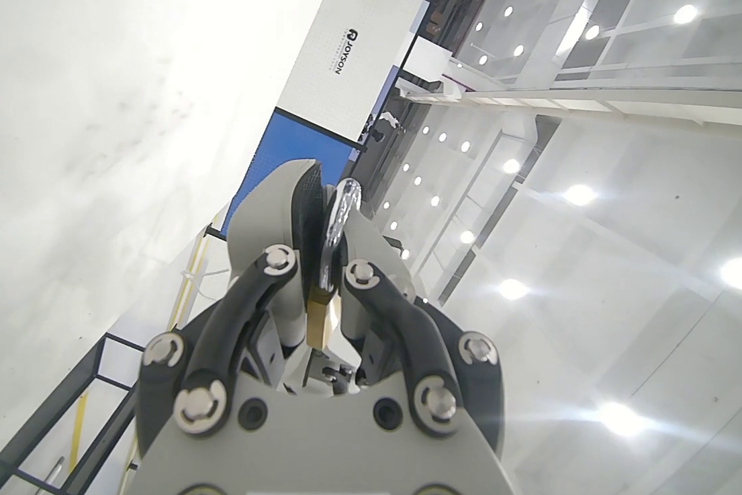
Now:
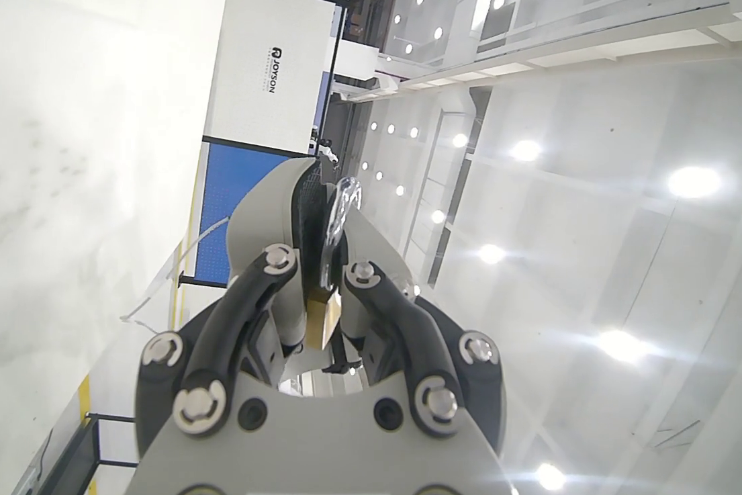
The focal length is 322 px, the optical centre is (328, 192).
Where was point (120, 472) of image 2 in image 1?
[112, 391]
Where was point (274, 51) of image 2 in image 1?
[350, 33]
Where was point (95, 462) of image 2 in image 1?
[92, 375]
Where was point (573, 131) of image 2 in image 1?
[636, 187]
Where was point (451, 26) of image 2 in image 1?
[534, 46]
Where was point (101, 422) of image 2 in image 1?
[108, 340]
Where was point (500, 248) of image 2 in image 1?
[523, 286]
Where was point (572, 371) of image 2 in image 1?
[562, 428]
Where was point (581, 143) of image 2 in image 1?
[640, 202]
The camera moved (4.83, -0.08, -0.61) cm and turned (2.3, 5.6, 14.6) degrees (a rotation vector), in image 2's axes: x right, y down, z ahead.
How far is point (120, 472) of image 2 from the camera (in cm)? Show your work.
In image 1: (112, 391)
Lens distortion: too large to triangulate
Estimated depth ≈ 228.0 cm
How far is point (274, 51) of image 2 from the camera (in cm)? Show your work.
In image 1: (350, 33)
Lens distortion: small
Corrected for the turn = (350, 33) rotated by (-2.3, -5.6, -14.6) degrees = (280, 52)
Disparity in x = 280 − 274 = 6 px, too small to triangulate
Estimated depth ≈ 287.8 cm
